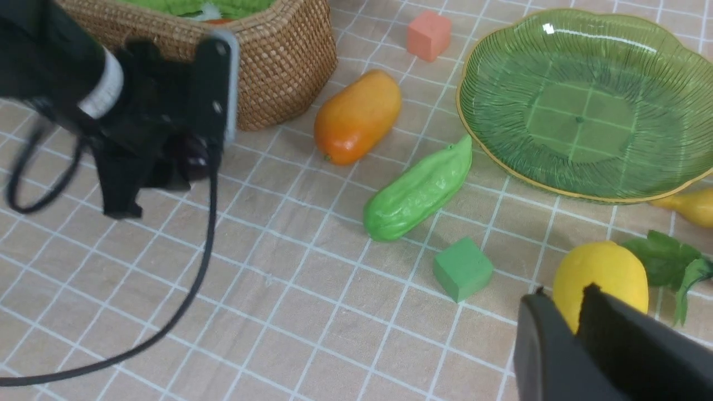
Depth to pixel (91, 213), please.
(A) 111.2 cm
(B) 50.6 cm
(B)
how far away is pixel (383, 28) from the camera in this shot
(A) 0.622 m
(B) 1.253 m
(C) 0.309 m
(A)
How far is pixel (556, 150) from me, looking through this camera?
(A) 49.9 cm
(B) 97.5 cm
(A)
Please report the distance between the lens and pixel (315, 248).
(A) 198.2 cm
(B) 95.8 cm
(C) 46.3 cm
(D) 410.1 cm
(C)
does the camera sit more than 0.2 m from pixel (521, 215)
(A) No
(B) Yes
(B)
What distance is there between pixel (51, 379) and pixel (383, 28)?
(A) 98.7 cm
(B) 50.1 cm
(B)
